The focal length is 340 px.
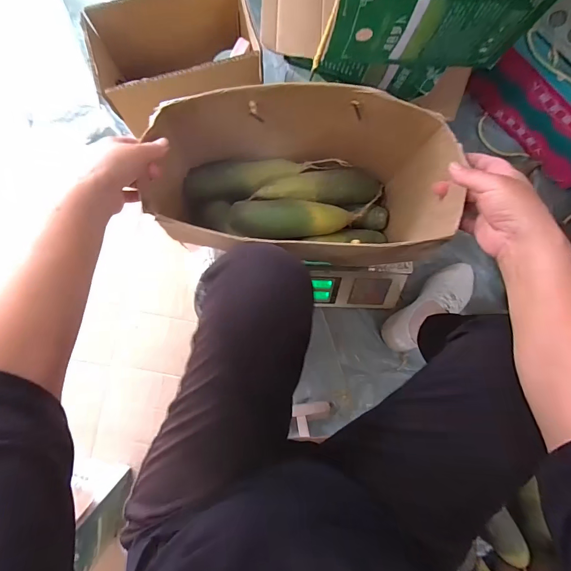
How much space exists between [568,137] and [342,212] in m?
0.575

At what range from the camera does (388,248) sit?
0.413 meters

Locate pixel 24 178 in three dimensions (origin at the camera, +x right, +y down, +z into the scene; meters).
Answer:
(-0.708, -0.290, 0.845)

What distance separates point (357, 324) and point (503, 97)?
596mm

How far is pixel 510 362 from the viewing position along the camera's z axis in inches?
13.42

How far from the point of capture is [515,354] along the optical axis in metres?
0.336

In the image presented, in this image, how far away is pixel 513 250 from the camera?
339 mm

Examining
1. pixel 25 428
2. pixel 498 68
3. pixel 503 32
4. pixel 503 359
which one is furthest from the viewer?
pixel 498 68

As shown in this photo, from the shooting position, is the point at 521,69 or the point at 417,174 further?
the point at 521,69

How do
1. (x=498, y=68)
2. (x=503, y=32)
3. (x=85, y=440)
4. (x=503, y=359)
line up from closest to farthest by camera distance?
(x=503, y=359) → (x=503, y=32) → (x=85, y=440) → (x=498, y=68)

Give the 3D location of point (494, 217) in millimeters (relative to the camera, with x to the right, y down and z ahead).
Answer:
(197, -66, 348)

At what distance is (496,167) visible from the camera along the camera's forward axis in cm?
39.7

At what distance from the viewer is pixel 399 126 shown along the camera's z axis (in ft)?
1.462

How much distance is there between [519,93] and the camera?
76.7cm

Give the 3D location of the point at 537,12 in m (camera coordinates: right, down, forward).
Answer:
(0.306, -0.337, 0.448)

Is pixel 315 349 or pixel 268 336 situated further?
pixel 315 349

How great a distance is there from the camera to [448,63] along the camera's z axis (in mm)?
537

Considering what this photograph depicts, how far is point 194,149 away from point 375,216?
32.9cm

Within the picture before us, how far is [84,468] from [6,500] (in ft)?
1.907

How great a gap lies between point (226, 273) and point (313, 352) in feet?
1.553

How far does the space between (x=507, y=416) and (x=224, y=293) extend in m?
0.293

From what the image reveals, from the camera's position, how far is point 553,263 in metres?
0.312

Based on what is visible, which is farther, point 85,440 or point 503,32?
point 85,440
